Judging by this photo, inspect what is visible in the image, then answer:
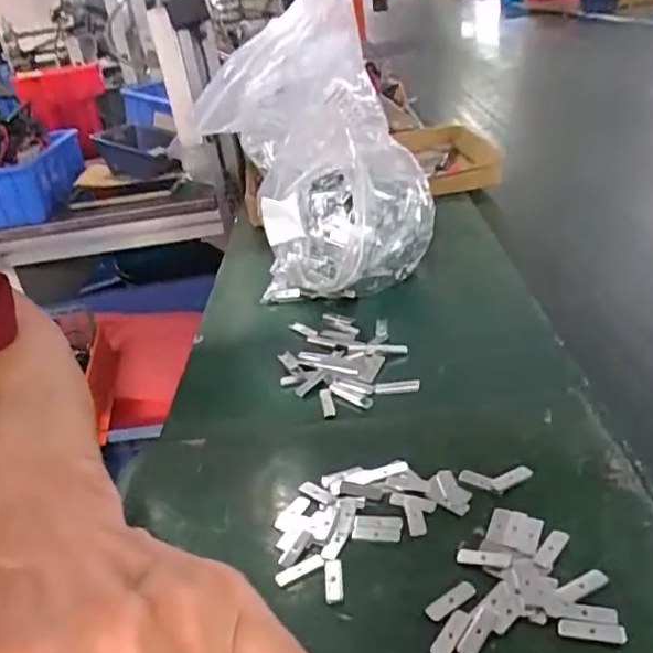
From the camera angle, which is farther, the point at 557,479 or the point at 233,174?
the point at 233,174

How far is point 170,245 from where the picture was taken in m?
0.938

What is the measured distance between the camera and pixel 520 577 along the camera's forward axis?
0.919 ft

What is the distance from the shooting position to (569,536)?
0.970 feet

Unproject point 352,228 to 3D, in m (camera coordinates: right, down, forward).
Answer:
(0.021, -0.080, 0.520)

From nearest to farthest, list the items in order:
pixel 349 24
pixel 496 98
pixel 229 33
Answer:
1. pixel 349 24
2. pixel 496 98
3. pixel 229 33

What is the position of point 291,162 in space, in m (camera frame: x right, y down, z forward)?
(-0.034, -0.159, 0.621)

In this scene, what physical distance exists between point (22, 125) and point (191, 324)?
1.265 ft

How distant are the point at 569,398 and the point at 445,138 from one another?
59.8 centimetres

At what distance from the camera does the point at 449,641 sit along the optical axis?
0.858ft

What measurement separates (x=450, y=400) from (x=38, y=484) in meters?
0.281

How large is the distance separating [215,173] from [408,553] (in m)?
0.673

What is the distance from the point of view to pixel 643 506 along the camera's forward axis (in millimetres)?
305

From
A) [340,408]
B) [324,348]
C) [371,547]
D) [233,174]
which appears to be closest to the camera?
[371,547]

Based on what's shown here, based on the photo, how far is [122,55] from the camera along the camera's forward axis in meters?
1.971

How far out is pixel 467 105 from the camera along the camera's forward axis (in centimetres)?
118.8

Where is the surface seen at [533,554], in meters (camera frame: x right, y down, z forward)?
(0.096, 0.106, 0.289)

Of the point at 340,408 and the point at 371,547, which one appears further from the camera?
the point at 340,408

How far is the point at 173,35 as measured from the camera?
2.388 feet

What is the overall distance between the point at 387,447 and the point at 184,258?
624 mm

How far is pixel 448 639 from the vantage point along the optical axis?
0.262 metres

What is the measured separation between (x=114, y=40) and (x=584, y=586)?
2091 mm

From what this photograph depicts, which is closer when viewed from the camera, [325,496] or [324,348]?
[325,496]
